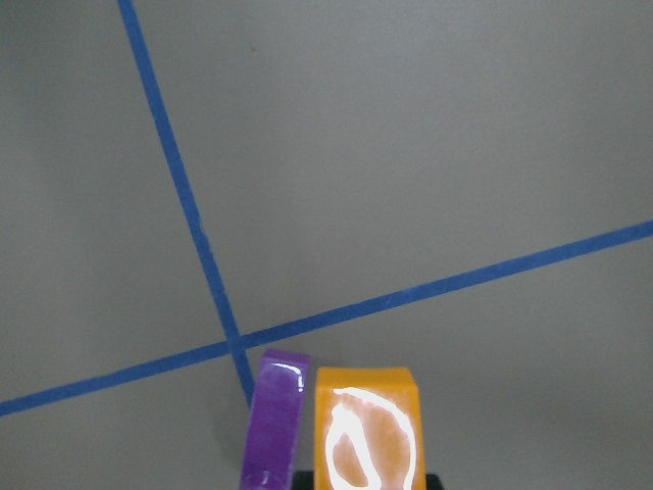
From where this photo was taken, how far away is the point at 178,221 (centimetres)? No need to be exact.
32 centimetres.

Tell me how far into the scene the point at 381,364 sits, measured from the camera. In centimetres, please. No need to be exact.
31 centimetres.

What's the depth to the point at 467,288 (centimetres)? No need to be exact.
30 centimetres.

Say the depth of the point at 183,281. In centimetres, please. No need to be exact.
32 centimetres.

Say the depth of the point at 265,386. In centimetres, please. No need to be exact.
29 centimetres.

